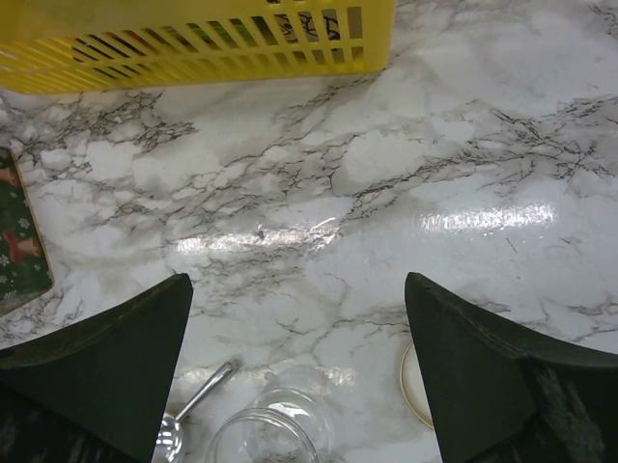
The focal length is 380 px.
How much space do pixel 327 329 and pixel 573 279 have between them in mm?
189

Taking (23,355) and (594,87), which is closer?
(23,355)

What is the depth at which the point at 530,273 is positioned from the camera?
0.283 metres

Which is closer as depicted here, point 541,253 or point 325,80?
point 541,253

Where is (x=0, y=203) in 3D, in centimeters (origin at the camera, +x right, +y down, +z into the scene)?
(-30.5, -3.0, 36.7)

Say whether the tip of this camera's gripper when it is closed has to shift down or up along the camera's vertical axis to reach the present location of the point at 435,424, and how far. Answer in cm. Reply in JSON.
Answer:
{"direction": "down", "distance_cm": 3.9}

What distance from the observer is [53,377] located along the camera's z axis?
7.0 centimetres

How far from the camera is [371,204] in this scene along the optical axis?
0.314 m

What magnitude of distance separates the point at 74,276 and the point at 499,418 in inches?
16.21

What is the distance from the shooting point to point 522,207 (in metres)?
0.287

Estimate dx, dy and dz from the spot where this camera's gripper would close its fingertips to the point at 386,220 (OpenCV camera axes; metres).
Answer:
(0.067, -0.030, 0.161)

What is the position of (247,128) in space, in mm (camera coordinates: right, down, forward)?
(-58, -95, 344)

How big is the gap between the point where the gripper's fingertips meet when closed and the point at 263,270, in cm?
18.7

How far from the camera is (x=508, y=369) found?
70mm

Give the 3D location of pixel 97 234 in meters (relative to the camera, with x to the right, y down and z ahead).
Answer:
(-0.214, 0.001, 0.376)

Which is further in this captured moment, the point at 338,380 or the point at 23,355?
the point at 338,380

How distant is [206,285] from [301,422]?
14.5 cm

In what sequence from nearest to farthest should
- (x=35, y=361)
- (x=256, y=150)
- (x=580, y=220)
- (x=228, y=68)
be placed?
(x=35, y=361), (x=580, y=220), (x=228, y=68), (x=256, y=150)

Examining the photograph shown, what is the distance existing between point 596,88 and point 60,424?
1.196ft

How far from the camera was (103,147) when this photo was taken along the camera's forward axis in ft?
1.247

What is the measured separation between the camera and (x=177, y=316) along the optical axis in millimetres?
133

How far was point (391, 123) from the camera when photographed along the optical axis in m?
0.314

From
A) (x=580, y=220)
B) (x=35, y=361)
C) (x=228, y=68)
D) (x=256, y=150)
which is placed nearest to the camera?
(x=35, y=361)

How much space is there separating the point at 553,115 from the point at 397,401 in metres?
0.253

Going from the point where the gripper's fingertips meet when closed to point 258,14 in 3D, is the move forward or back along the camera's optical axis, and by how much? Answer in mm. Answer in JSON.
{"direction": "forward", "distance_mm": 77}

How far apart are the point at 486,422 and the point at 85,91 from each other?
1.440ft

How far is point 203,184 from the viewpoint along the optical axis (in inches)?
13.82
